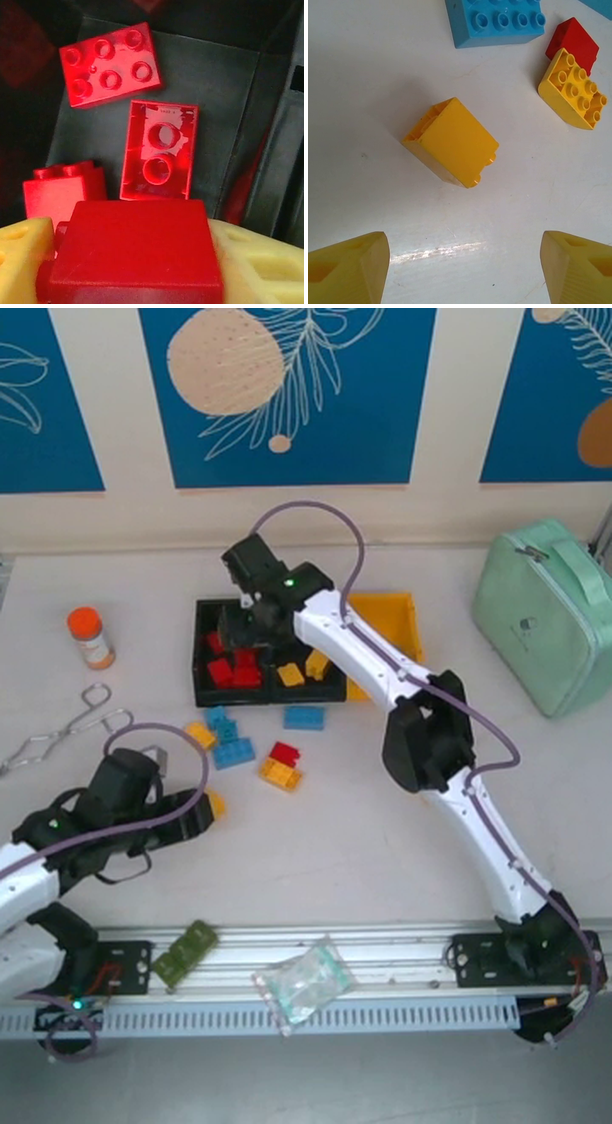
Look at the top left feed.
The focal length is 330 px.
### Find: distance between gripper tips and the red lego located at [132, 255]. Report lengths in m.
0.022

